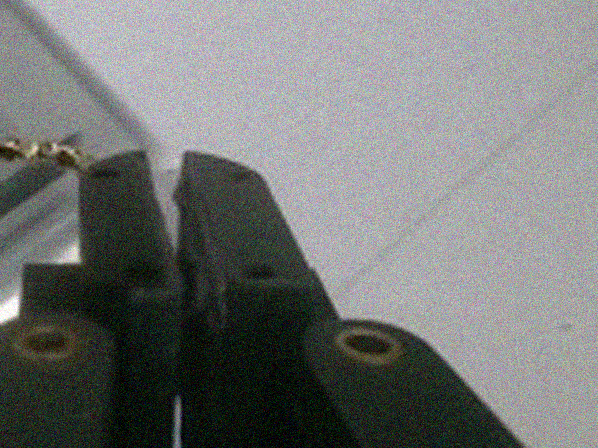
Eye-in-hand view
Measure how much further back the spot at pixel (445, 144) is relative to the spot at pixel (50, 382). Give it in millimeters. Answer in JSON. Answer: {"estimate_mm": 192}
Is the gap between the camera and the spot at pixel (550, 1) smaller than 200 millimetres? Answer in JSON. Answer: {"estimate": false}
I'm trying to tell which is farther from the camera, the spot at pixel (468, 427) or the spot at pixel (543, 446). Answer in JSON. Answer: {"estimate": "spot at pixel (543, 446)"}
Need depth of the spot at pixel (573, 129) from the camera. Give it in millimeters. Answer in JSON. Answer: {"estimate_mm": 283}
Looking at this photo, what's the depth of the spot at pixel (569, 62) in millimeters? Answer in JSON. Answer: {"estimate_mm": 296}
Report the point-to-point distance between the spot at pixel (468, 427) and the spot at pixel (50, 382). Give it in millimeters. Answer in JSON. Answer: {"estimate_mm": 36}
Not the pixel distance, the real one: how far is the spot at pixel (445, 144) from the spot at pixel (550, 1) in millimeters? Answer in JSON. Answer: {"estimate_mm": 77}
